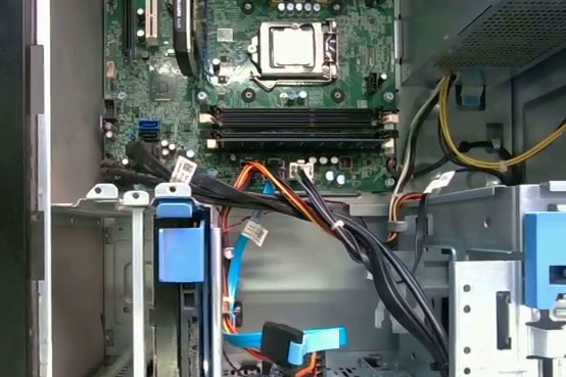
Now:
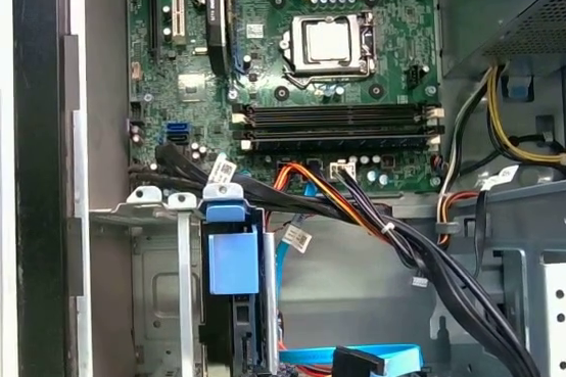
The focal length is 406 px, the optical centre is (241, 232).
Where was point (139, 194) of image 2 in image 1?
[98, 190]
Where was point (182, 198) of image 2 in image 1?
[136, 195]
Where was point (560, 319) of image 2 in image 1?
[466, 310]
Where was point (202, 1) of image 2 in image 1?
[173, 6]
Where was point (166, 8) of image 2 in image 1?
[140, 11]
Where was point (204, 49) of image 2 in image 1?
[175, 52]
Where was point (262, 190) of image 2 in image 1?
[220, 188]
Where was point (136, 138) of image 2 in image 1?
[109, 134]
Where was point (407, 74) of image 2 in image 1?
[367, 80]
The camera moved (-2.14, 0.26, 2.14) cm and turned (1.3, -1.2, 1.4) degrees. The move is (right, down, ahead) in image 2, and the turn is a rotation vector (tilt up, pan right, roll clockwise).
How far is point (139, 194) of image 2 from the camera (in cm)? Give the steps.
In image 1: (98, 190)
Lens distortion: small
With the camera's turn undone = (98, 190) rotated by (-1.3, 1.2, -1.4) degrees = (107, 203)
Disparity in x = 107 - 139 = -32 px
Pixels from centre = 107 - 241 = -134 px
Depth = (focal length * move right - pixels from centre * move ahead) / disparity = (406 * (-2.14) - (-134) * 2.14) / (-32) = (-868.84 - (-286.76)) / (-32) = -582.08 / (-32) = 18.2 cm
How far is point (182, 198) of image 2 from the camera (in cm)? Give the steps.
In image 1: (136, 195)
Lens distortion: small
With the camera's turn undone = (136, 195) rotated by (-1.3, 1.2, -1.4) degrees = (144, 207)
Disparity in x = 144 - 182 = -38 px
Pixels from centre = 144 - 241 = -97 px
Depth = (focal length * move right - pixels from centre * move ahead) / disparity = (406 * (-2.14) - (-97) * 2.14) / (-38) = (-868.84 - (-207.58)) / (-38) = -661.26 / (-38) = 17.4 cm
